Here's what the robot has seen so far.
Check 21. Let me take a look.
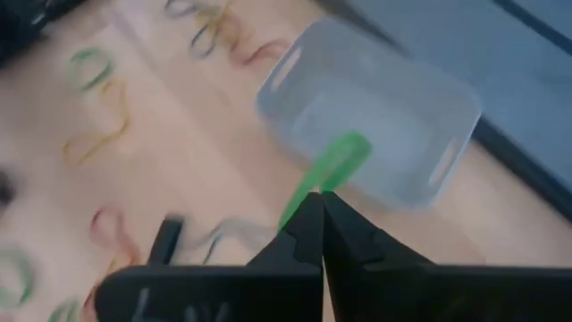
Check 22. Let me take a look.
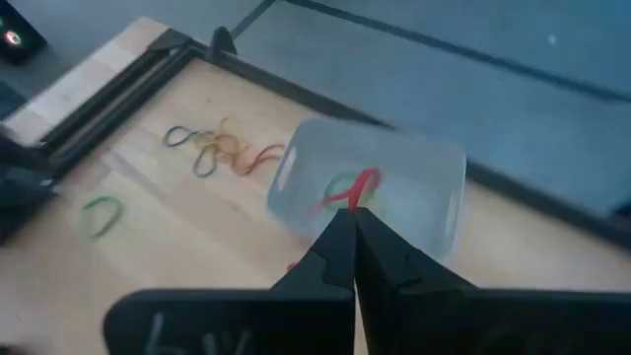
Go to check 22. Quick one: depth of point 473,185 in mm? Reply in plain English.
It's roughly 416 mm from the lens.
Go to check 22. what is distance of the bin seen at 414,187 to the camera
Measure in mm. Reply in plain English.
Approximately 418 mm.
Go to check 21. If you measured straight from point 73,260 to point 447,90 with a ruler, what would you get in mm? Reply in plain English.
I'd say 442 mm.
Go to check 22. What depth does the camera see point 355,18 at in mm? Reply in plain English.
1913 mm.
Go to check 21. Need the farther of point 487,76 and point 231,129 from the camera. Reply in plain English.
Point 487,76, by depth.
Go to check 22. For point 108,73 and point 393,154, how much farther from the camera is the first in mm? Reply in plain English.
It's 167 mm deeper.
